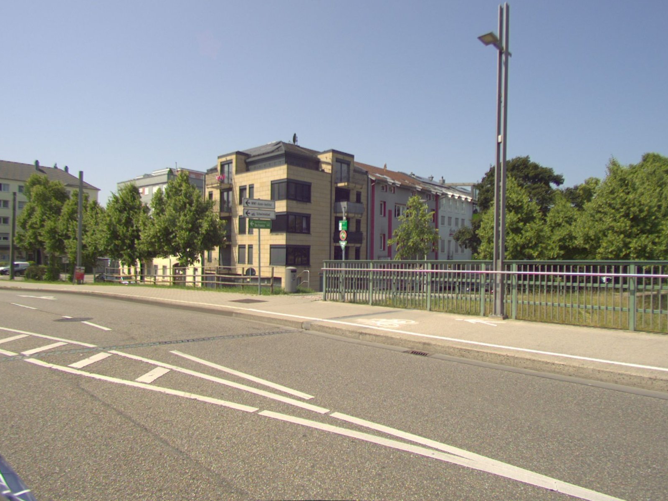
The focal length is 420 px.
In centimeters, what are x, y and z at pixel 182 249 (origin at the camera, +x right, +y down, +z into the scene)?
(-867, -5, 2349)

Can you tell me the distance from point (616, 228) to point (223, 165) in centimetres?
3223

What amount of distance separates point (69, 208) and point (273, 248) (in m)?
21.9

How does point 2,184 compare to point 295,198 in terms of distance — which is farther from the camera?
point 2,184

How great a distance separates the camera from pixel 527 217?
30.0 m

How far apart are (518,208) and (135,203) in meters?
28.1

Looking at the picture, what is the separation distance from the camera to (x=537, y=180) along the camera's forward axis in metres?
42.0

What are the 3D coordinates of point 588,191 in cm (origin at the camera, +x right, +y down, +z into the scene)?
(2349, -529, 3954)

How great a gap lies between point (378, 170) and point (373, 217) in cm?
1173

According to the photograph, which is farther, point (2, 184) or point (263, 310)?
point (2, 184)

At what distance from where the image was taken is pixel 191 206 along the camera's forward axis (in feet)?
82.2

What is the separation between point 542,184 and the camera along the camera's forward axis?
3992 centimetres

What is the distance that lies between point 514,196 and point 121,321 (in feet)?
90.0

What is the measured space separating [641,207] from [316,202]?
74.7 ft

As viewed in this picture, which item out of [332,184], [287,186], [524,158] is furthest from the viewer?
[524,158]

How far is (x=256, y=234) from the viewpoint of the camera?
121 ft

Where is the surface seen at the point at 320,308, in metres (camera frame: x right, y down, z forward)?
(-0.39, 1.61, 11.86)

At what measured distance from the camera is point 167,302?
48.2 ft

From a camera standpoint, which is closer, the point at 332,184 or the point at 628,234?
the point at 628,234

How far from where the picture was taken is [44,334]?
8.09 meters

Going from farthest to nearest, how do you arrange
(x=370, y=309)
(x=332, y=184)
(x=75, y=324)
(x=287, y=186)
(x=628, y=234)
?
(x=332, y=184) > (x=287, y=186) > (x=628, y=234) > (x=370, y=309) > (x=75, y=324)

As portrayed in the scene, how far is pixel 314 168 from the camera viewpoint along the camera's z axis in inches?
1519

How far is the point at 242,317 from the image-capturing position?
10874 mm
